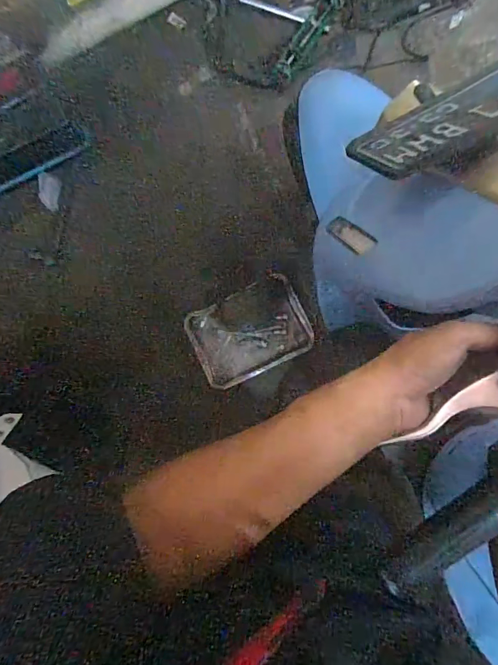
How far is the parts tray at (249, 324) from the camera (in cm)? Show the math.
Edges: (196, 358), (302, 305)
Actual size ≈ 36.3 cm
Size in the image = √((302 − 196)² + (358 − 305)²) = 119 px
Focal length ≈ 410 px
Distance = focal length × actual size ÷ size in the image = 410 × 36.3 ÷ 119 = 125.1 cm
